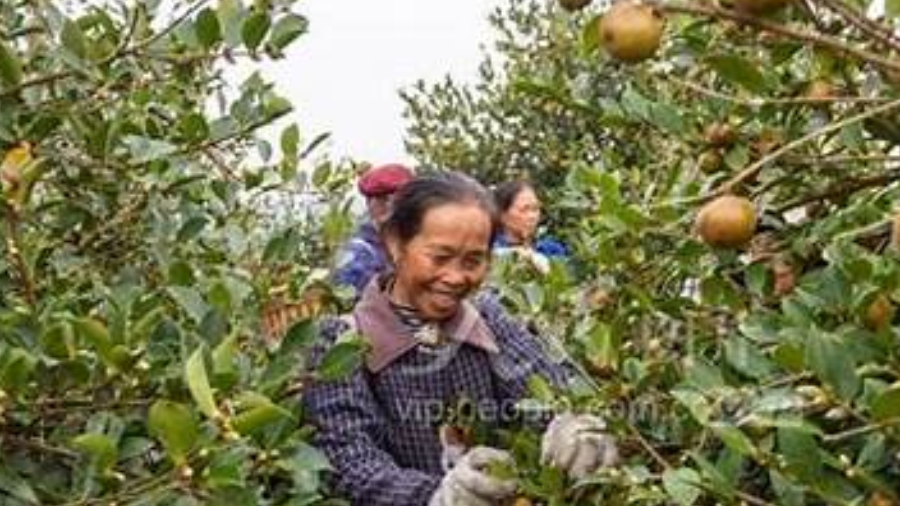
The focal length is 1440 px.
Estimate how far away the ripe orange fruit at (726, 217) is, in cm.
112.5
